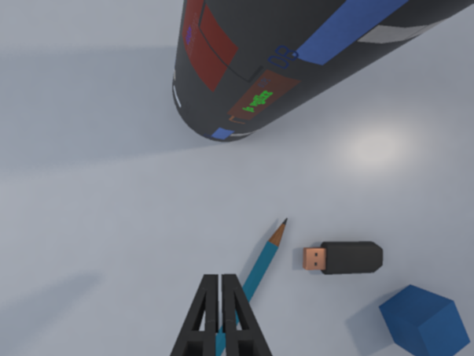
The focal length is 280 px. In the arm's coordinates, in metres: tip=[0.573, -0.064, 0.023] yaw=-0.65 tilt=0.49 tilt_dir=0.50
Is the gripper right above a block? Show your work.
Block: pixel (425, 324)
Spot straight below the gripper: (198, 247)
Error right in the picture ≈ 0.118 m
Error up in the picture ≈ -0.042 m
Picture right, in the arm's axes = (cos(yaw), sin(yaw)) = (cos(-0.65), sin(-0.65)) = (0.796, -0.605)
Picture up, in the arm's axes = (-sin(yaw), cos(yaw)) = (0.605, 0.796)
Move = error right × picture right + error up × picture up = 0.118 × (0.796, -0.605) + (-0.042) × (0.605, 0.796) = (0.069, -0.105) m
Target = tip + move = (0.573, -0.064) + (0.069, -0.105) = (0.642, -0.169) m
Length of the move = √(0.069² + (-0.105)²) = 0.126 m
Lined up (within 0.02 m)? 0.126 ≥ 0.02, so no
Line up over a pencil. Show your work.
Pencil: pixel (253, 280)
Spot straight below the gripper: (198, 247)
Error right in the picture ≈ 0.028 m
Error up in the picture ≈ -0.017 m
Picture right, in the arm's axes = (cos(yaw), sin(yaw)) = (cos(-0.65), sin(-0.65)) = (0.796, -0.605)
Picture up, in the arm's axes = (-sin(yaw), cos(yaw)) = (0.605, 0.796)
Move = error right × picture right + error up × picture up = 0.028 × (0.796, -0.605) + (-0.017) × (0.605, 0.796) = (0.012, -0.030) m
Target = tip + move = (0.573, -0.064) + (0.012, -0.030) = (0.585, -0.094) m
Length of the move = √(0.012² + (-0.030)²) = 0.032 m
Already lined up (within 0.02 m)? 0.032 ≥ 0.02, so no
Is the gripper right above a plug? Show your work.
Plug: pixel (343, 257)
Spot straight below the gripper: (198, 247)
Error right in the picture ≈ 0.082 m
Error up in the picture ≈ -0.009 m
Picture right, in the arm's axes = (cos(yaw), sin(yaw)) = (cos(-0.65), sin(-0.65)) = (0.796, -0.605)
Picture up, in the arm's axes = (-sin(yaw), cos(yaw)) = (0.605, 0.796)
Move = error right × picture right + error up × picture up = 0.082 × (0.796, -0.605) + (-0.009) × (0.605, 0.796) = (0.060, -0.057) m
Target = tip + move = (0.573, -0.064) + (0.060, -0.057) = (0.633, -0.121) m
Length of the move = √(0.060² + (-0.057)²) = 0.083 m
Lined up (within 0.02 m)? 0.083 ≥ 0.02, so no
